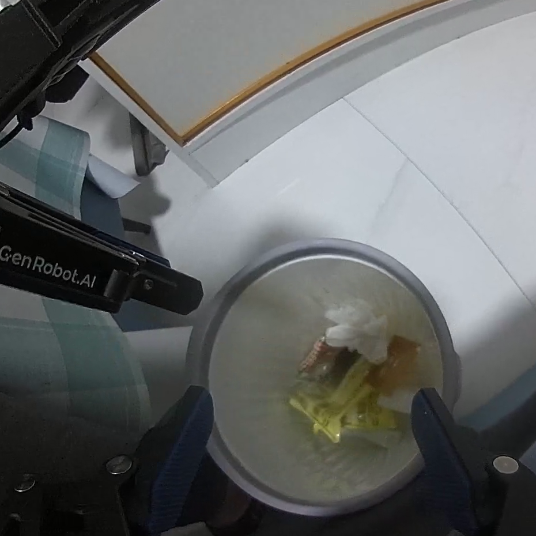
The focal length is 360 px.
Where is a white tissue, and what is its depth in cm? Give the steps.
Location: (360, 329)
Opposite edges: (325, 314), (388, 340)
Size in pixels = √((388 - 325)² + (340 - 314)²) = 68 px
Physical size ≈ 8.2 cm
Depth = focal length × physical size / size in pixels = 360 × 8.2 / 68 = 43.4 cm
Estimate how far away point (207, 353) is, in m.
0.301
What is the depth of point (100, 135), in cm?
86.3
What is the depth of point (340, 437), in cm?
40.1
